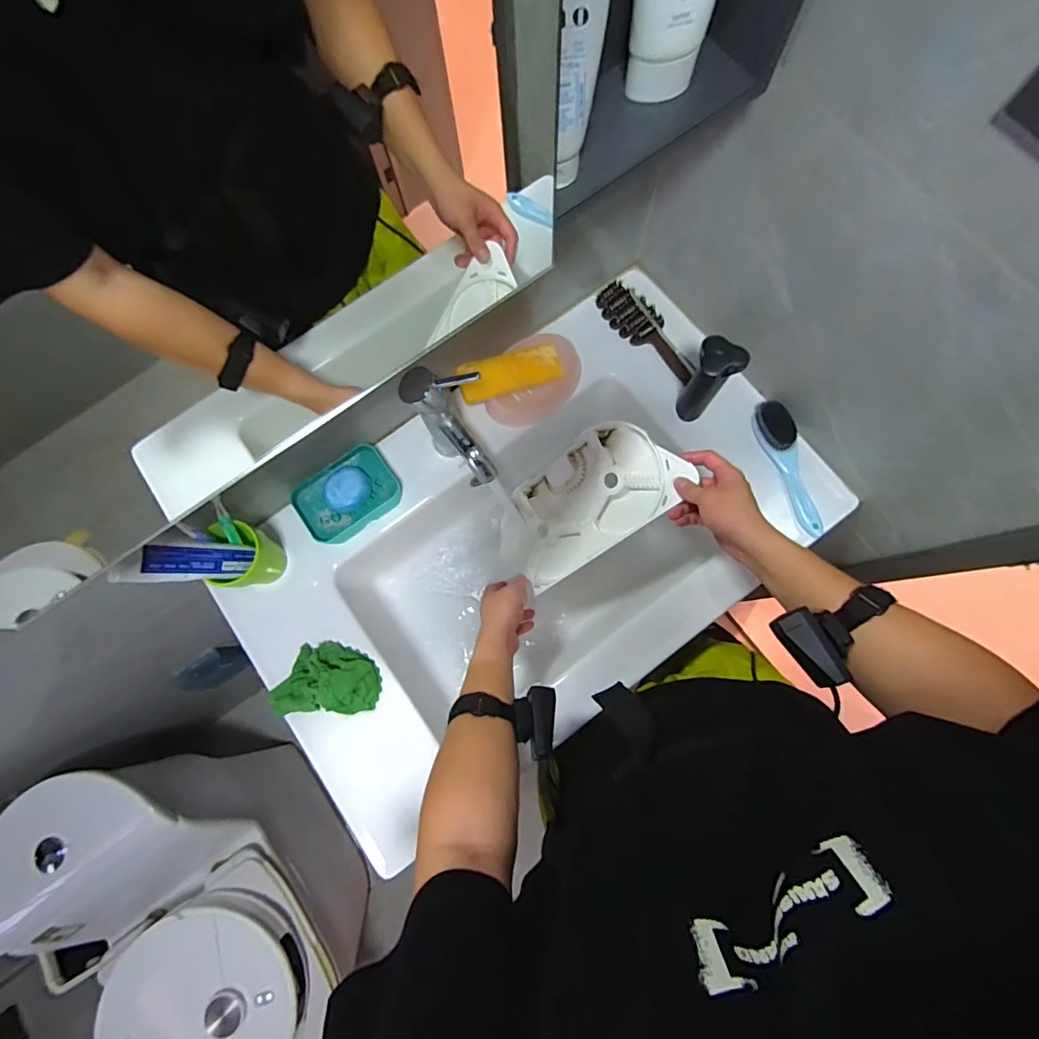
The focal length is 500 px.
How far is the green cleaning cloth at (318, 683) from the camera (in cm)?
66.0
